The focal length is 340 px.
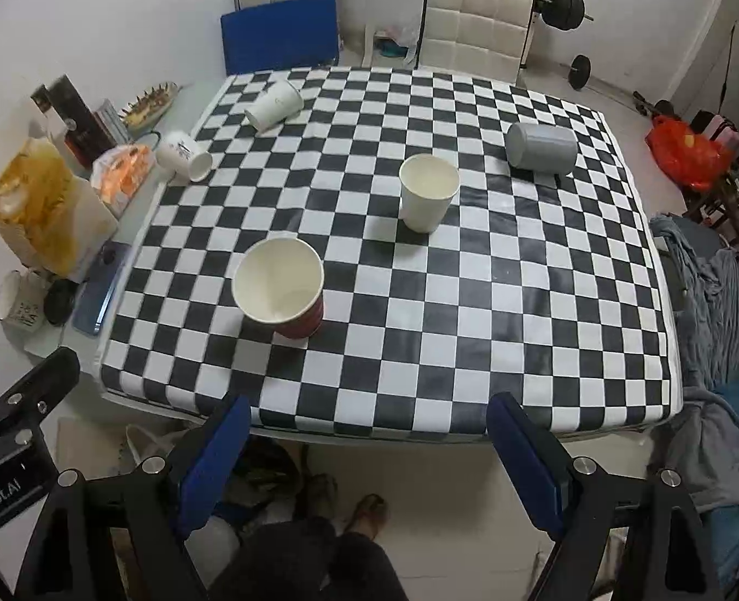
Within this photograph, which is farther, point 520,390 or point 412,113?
point 412,113

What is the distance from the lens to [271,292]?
34.5cm

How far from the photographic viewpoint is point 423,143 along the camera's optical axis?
52.8 cm

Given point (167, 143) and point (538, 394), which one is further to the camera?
point (167, 143)

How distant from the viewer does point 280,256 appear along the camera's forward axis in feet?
1.100

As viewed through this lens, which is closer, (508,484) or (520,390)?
(520,390)

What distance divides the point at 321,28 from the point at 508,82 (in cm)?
78.2

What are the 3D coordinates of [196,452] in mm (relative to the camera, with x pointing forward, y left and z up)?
(81, 50, -44)

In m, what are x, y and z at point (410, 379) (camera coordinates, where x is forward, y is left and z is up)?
(0.388, -0.048, -0.093)

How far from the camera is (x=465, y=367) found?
39.2cm

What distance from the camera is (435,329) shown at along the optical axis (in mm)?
410

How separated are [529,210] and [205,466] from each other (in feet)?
1.747

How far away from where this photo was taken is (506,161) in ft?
1.694

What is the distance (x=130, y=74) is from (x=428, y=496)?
1.556m

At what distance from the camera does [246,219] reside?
0.473 metres

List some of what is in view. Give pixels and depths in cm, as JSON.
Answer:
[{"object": "checkered cloth", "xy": [480, 287], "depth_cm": 43.1}, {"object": "grey cup", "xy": [541, 146], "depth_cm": 44.5}, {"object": "white mug", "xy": [185, 153], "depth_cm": 45.9}, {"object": "red paper cup", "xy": [283, 287], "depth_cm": 34.5}, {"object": "white paper cup", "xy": [426, 191], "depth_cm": 39.7}]

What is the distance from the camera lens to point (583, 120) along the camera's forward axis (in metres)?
0.581

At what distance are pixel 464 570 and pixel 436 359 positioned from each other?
0.999 meters
